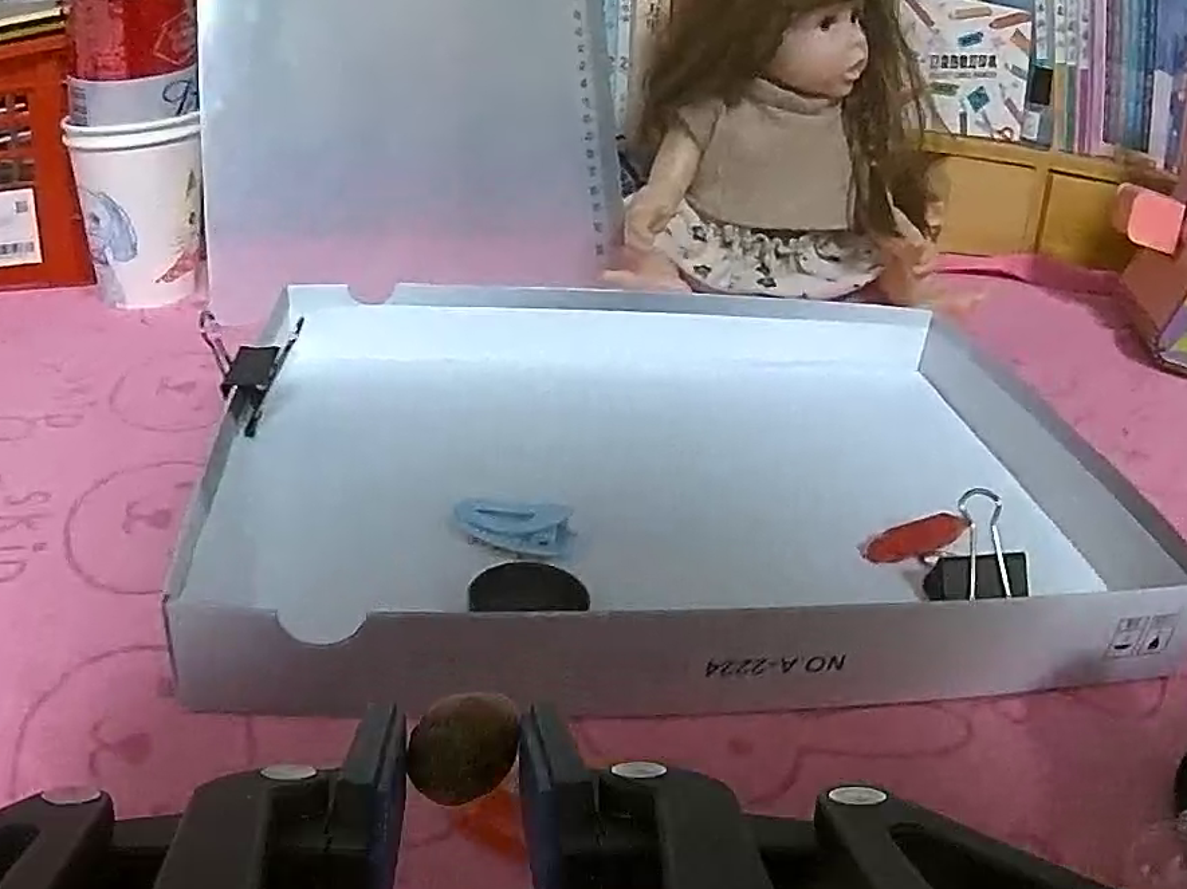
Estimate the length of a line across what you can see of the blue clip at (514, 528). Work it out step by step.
True span: about 3.6 cm
Endpoints: (457, 526), (573, 532)
Span in pixels = sqrt((573 - 457)^2 + (532 - 526)^2) = 116 px
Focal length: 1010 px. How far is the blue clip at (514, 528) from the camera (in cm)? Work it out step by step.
Distance = focal length * true span / span in pixels = 1010 * 3.6 / 116 = 31.3 cm
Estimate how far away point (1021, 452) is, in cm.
35.8
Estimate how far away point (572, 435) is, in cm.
37.1
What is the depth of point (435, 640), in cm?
22.9
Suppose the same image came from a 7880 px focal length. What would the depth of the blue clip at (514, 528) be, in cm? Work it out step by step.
Distance = focal length * true span / span in pixels = 7880 * 3.6 / 116 = 244.6 cm
